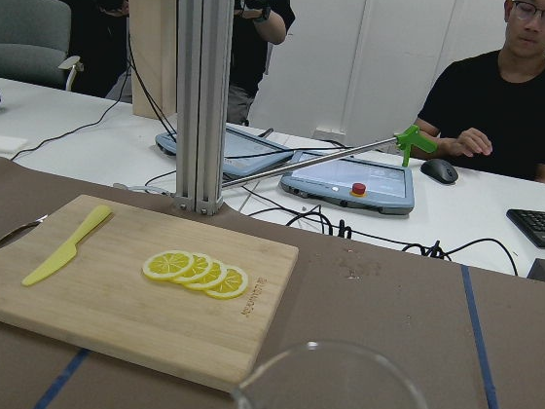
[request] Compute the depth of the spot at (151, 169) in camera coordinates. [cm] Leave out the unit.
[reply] 103.6
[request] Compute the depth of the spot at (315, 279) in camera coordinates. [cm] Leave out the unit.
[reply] 57.5
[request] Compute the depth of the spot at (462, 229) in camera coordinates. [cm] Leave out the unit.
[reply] 95.3
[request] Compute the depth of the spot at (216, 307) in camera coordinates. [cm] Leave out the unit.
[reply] 48.7
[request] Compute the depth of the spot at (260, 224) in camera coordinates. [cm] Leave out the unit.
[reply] 67.1
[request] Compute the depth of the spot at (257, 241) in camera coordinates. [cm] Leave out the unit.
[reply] 60.5
